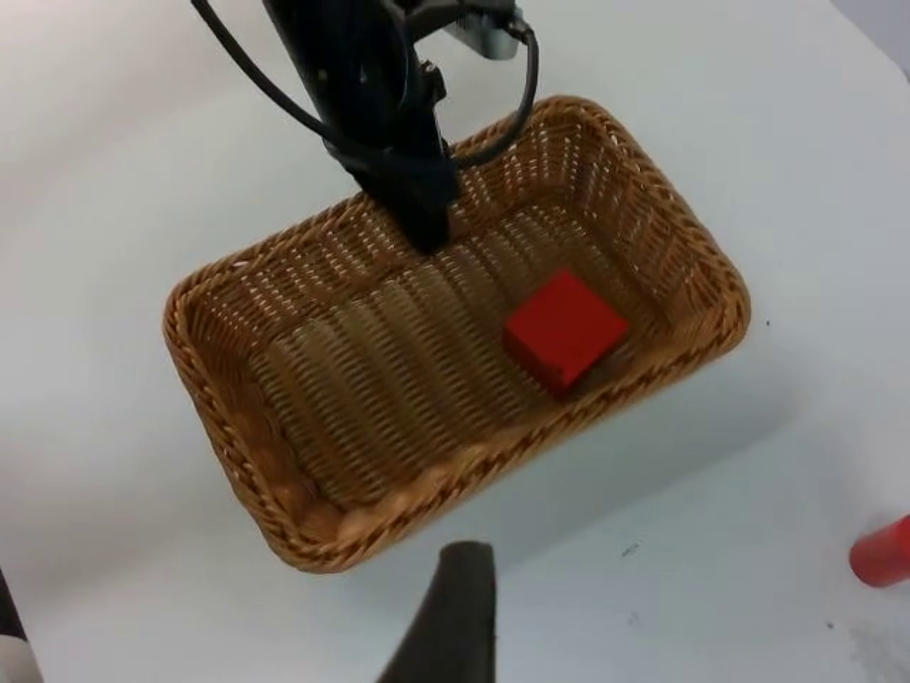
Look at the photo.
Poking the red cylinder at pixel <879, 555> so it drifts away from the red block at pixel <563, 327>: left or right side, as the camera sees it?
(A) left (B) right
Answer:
(A)
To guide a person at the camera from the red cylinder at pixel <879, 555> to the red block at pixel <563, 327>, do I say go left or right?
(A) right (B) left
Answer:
(B)
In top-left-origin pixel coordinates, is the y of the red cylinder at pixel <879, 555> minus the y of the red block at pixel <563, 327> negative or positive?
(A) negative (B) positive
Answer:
(B)
